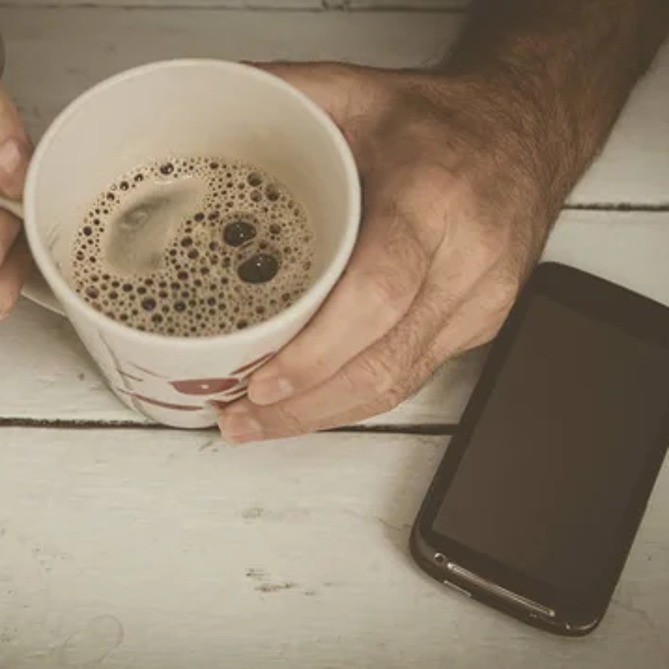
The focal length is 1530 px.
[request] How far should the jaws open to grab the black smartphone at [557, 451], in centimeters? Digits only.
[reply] 6.4
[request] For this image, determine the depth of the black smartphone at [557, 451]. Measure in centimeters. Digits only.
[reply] 48.4
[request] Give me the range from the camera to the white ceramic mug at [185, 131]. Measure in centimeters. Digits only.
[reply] 43.6
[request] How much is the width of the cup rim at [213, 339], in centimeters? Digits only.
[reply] 8.5
